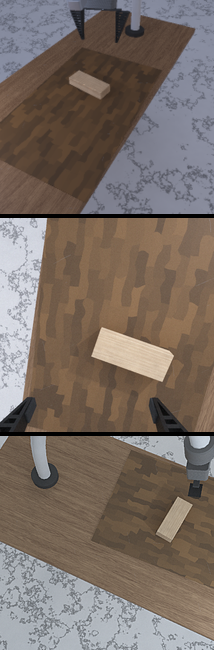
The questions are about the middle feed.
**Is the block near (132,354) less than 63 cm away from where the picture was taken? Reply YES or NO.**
YES

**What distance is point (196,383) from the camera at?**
Around 34.3 cm.

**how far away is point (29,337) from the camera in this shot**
The depth is 109.3 cm.

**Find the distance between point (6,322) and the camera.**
About 108.8 cm.

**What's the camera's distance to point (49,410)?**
Point (49,410) sits about 37.7 cm away.

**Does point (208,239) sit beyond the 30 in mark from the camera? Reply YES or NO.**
NO

